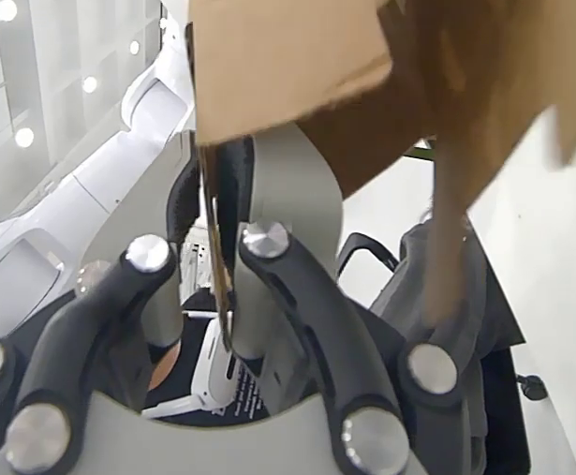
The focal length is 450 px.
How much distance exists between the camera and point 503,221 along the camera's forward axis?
1.441 ft

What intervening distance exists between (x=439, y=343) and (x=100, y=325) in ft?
1.685

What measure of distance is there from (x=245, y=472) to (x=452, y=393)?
33 millimetres

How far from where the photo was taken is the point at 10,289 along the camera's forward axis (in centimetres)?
46.3

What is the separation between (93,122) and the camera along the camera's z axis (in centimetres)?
518.2

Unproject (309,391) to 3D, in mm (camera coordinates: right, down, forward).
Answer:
(3, 24, 79)

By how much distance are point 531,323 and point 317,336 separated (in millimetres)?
372

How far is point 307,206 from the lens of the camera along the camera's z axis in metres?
0.098

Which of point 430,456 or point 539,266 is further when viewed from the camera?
point 539,266

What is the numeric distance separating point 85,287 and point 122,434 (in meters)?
0.028

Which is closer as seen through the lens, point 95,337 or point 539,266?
point 95,337

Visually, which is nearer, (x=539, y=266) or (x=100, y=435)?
(x=100, y=435)

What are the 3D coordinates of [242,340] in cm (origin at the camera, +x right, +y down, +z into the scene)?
(-1.0, 2.1, 9.9)

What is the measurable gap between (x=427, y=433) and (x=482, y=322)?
0.561m

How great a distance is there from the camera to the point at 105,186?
1.599 feet

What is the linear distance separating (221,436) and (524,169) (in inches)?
16.27

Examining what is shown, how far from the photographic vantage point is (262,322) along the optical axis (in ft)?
0.300

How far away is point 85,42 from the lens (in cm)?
459.6

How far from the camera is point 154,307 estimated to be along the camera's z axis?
0.085 metres

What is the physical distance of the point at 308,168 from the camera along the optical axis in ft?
0.323

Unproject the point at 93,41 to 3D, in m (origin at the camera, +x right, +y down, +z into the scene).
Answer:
(-2.295, -2.279, 4.709)
